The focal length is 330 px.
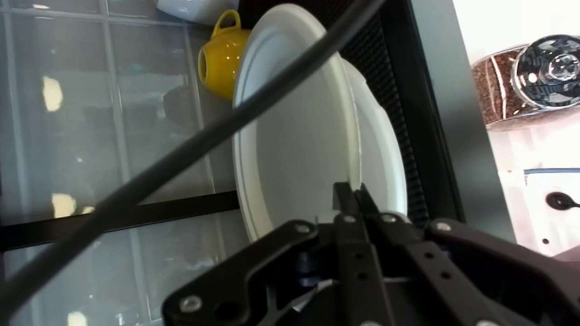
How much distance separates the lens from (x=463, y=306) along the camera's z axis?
0.245 feet

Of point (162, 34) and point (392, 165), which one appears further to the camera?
point (162, 34)

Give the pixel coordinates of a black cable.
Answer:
[181, 165]

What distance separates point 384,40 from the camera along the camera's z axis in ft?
0.748

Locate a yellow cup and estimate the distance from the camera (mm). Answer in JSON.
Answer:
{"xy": [222, 60], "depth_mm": 401}

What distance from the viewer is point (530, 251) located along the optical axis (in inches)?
4.15

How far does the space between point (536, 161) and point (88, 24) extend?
0.903m

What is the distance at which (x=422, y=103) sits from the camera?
20.8cm

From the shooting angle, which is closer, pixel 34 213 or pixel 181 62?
pixel 34 213

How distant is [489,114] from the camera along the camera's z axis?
0.668 meters

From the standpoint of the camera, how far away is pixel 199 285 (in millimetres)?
91

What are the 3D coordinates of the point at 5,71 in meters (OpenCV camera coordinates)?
(-0.346, -0.113, 0.401)

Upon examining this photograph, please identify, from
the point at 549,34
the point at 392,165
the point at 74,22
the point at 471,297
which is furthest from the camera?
the point at 549,34

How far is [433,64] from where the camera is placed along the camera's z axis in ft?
0.688

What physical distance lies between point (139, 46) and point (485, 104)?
641 mm

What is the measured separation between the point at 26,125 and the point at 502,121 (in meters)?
0.765

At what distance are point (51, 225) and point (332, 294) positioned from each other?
0.411m

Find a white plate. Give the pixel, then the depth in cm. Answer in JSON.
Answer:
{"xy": [303, 149], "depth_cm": 22.5}

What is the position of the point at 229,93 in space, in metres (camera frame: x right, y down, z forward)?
(-0.079, -0.091, 0.420)

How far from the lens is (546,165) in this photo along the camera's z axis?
73.7 cm
